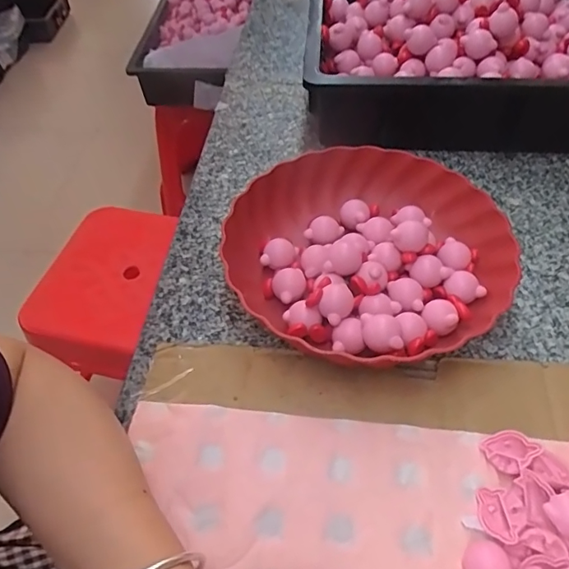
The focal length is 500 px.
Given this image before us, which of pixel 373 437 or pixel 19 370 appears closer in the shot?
pixel 19 370

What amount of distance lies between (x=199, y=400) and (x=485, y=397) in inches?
8.47

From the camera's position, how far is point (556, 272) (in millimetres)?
454

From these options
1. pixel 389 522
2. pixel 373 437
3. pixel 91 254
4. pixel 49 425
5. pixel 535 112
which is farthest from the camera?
pixel 91 254

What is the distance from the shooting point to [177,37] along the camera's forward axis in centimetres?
103.3

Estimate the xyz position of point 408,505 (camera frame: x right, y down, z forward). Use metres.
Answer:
(0.081, 0.145, 0.326)

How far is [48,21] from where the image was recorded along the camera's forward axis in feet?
6.88

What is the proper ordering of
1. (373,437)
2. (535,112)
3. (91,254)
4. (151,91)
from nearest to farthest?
(373,437) < (535,112) < (91,254) < (151,91)

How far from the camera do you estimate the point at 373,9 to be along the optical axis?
0.58 metres

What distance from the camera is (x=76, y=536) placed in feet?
0.84

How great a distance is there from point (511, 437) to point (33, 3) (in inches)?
98.42

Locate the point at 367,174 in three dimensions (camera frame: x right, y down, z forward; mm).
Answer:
(85, -111, 503)

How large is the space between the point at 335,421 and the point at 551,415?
15.7 centimetres

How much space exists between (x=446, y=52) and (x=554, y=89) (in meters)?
0.11

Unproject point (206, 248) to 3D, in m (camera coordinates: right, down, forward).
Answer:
(-0.075, -0.034, 0.476)

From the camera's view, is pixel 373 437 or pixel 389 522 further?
pixel 373 437

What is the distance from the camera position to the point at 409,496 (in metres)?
0.33

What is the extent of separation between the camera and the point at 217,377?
382 mm

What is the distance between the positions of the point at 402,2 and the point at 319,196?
24.7 cm

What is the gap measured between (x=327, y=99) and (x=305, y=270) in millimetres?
199

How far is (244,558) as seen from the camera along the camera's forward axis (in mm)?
307

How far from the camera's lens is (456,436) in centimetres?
35.4

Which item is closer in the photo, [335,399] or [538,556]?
[538,556]
